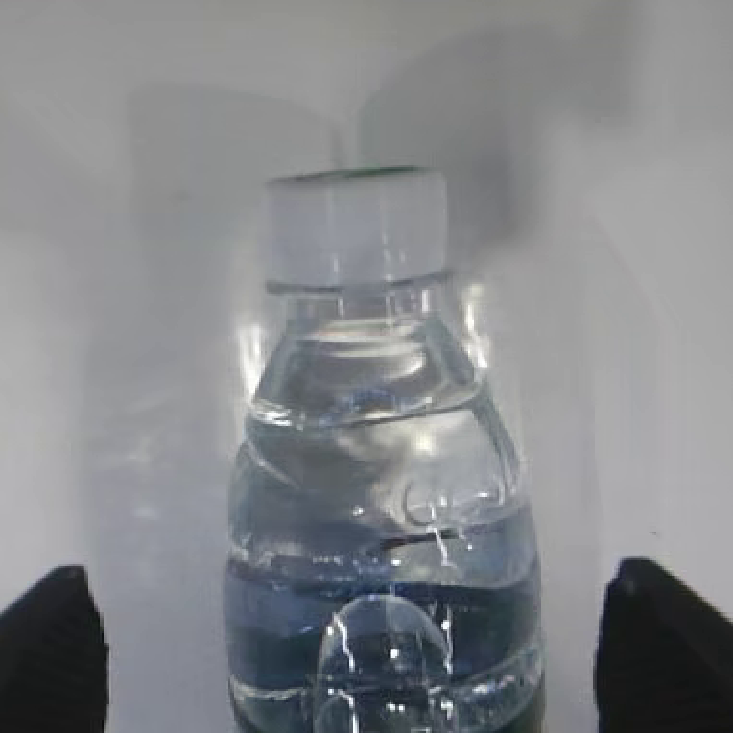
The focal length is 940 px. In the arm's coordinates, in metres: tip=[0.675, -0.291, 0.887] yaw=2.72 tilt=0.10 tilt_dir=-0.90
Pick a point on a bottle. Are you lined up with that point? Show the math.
Bottle: at (388, 601)
Spot straight below the gripper: (358, 472)
Error right in the picture ≈ 0.006 m
Error up in the picture ≈ -0.020 m
Picture right, in the arm's axes = (cos(yaw), sin(yaw)) = (cos(2.72), sin(2.72)) = (-0.912, 0.409)
Picture up, in the arm's axes = (-sin(yaw), cos(yaw)) = (-0.409, -0.912)
Move = error right × picture right + error up × picture up = 0.006 × (-0.912, 0.409) + (-0.020) × (-0.409, -0.912) = (0.003, 0.021) m
Target = tip + move = (0.675, -0.291) + (0.003, 0.021) = (0.678, -0.270) m
Distance to move = √(0.003² + 0.021²) = 0.021 m
Lined up (within 0.02 m)? 0.021 ≥ 0.02, so no
